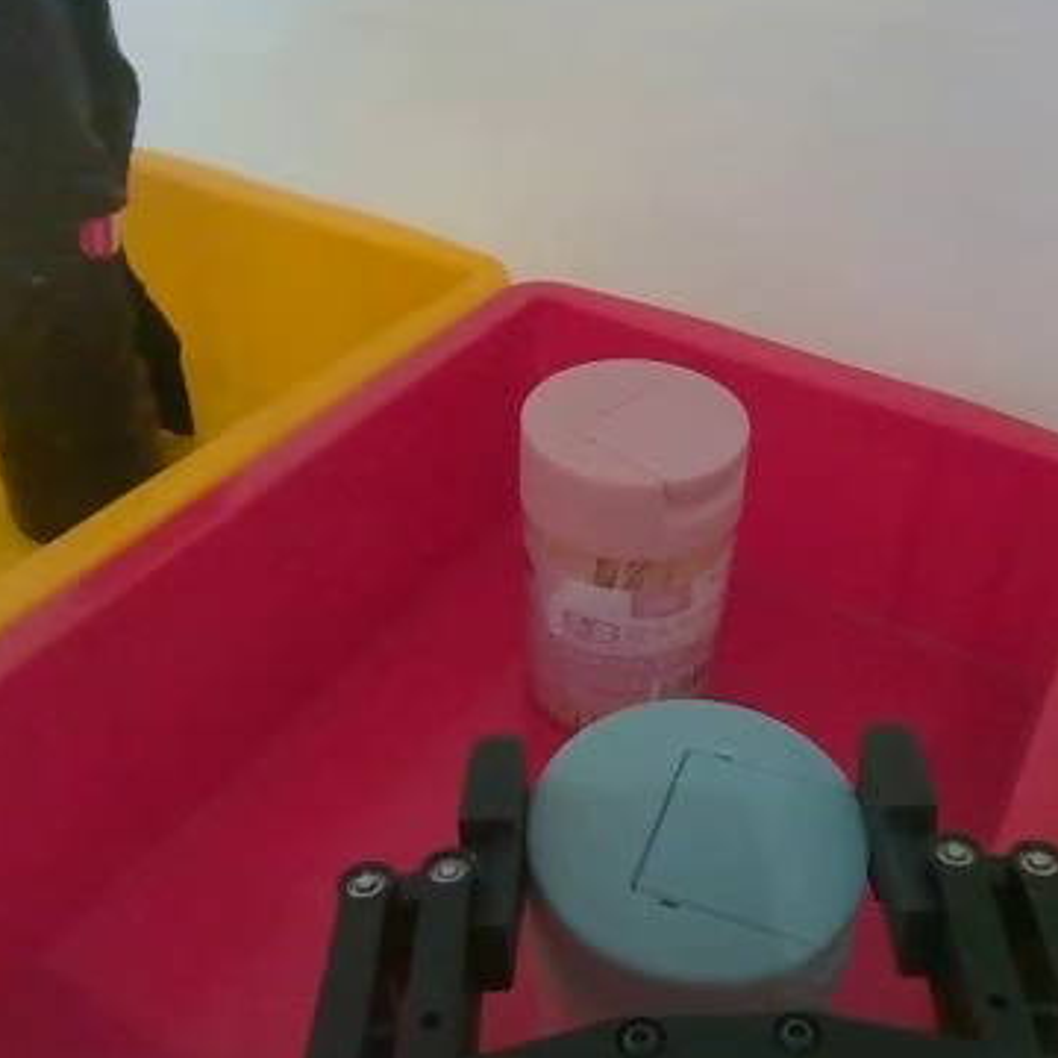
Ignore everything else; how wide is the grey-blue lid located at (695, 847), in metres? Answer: 0.048 m
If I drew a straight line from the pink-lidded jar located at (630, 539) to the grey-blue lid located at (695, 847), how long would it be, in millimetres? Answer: 88 mm
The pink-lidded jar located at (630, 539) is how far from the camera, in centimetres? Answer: 24.0 cm
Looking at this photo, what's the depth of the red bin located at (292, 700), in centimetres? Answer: 27.6 cm
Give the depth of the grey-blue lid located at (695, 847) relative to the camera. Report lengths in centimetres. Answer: 16.3 cm
